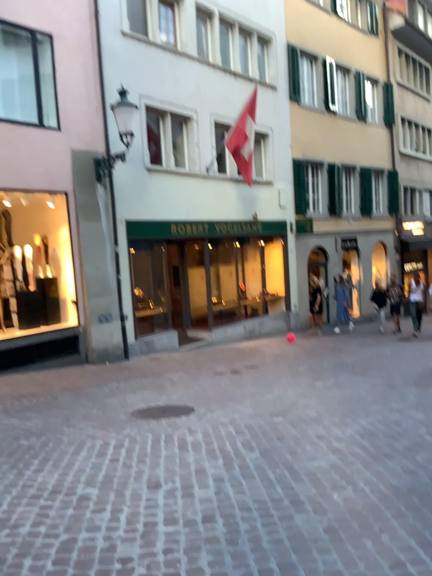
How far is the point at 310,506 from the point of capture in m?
2.79

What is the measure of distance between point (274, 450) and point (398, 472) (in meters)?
0.93

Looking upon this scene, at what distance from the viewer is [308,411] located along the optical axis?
4.76m

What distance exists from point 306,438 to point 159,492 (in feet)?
4.81

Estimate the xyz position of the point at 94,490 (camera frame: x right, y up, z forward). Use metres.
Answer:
(-0.78, -1.34, 3.10)

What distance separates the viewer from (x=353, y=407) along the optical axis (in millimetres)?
4809

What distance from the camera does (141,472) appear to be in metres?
3.38

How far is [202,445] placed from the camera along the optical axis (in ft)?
12.9

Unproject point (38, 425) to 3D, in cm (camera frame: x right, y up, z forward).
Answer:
(-169, -138, 461)

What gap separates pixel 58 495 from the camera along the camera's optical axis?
120 inches

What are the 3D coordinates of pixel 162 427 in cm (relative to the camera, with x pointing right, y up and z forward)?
(-49, -135, 445)

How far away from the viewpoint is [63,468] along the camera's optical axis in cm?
351

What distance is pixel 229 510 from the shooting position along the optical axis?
275 centimetres

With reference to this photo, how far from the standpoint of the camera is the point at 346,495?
2914mm
